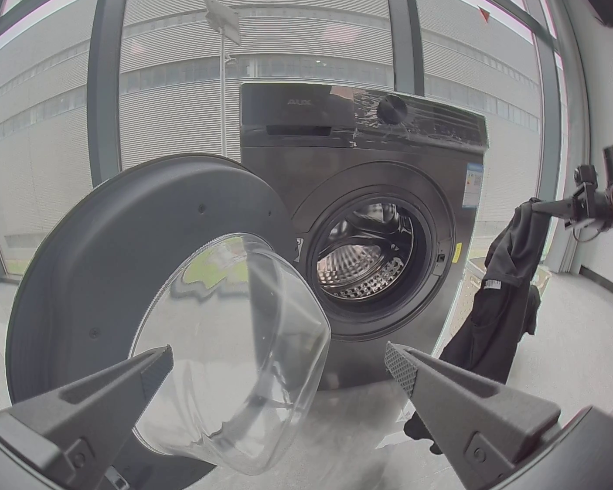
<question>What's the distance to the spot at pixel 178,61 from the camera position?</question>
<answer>It's 76.5 cm away.</answer>
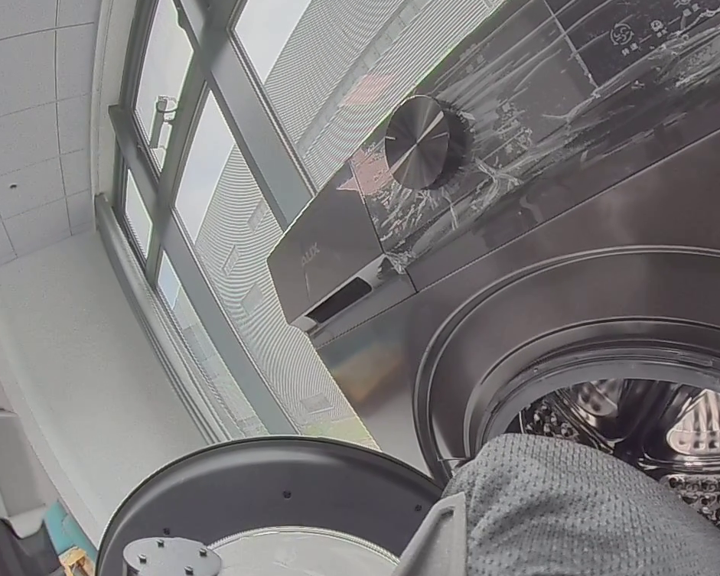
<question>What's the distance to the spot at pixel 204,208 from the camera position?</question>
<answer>It's 228.7 cm away.</answer>
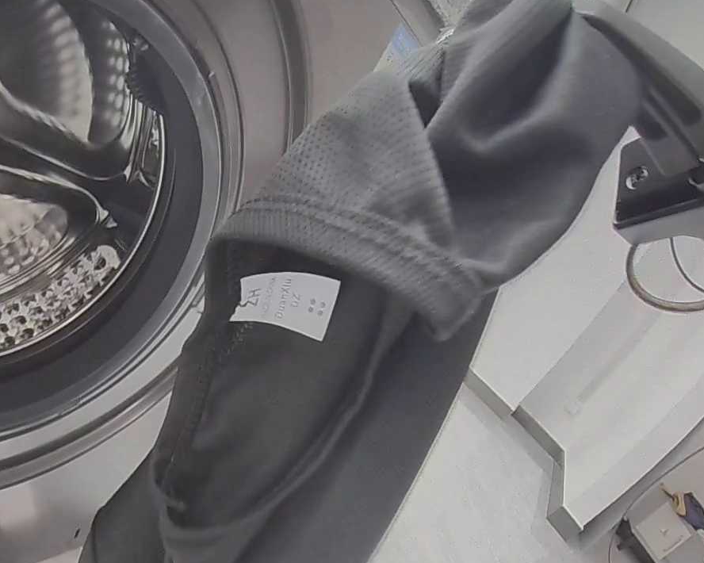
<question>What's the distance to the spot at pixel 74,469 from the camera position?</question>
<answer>It's 30.9 cm away.</answer>
